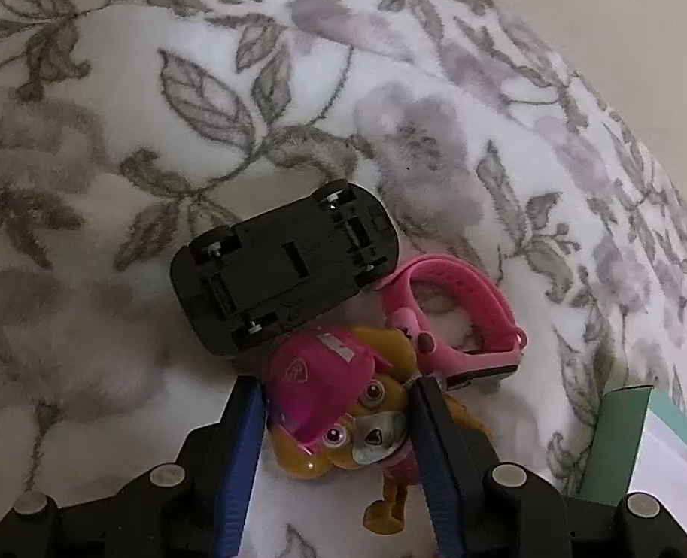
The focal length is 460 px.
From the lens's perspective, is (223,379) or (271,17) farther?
(271,17)

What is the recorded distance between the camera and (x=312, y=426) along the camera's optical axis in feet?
0.349

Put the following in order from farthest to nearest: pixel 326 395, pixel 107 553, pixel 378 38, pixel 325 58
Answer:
1. pixel 378 38
2. pixel 325 58
3. pixel 326 395
4. pixel 107 553

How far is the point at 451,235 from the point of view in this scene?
0.630 ft

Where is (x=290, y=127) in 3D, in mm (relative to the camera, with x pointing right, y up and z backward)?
(-20, 58, -170)

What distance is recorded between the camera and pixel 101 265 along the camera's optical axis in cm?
12.7

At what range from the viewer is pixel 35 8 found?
0.442 feet

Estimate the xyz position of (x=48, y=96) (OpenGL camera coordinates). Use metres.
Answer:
(-0.105, 0.065, -0.131)

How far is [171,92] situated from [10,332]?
0.101m

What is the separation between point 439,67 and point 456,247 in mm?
102

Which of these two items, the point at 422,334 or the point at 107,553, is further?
the point at 422,334

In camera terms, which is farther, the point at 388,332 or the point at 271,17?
the point at 271,17

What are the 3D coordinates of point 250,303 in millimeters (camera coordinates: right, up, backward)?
(-25, -7, -121)

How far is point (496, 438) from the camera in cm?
17.8

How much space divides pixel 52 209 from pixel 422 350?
0.125 metres

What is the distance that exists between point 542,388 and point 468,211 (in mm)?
88

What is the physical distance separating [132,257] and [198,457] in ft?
0.233

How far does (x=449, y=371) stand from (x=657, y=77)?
0.318 meters

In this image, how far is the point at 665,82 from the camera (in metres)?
0.281

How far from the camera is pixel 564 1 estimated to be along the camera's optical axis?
26.5 centimetres

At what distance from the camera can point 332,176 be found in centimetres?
17.2

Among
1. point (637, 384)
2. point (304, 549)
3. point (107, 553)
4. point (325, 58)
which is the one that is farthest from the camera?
point (637, 384)

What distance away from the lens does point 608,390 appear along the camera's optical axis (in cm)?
22.0
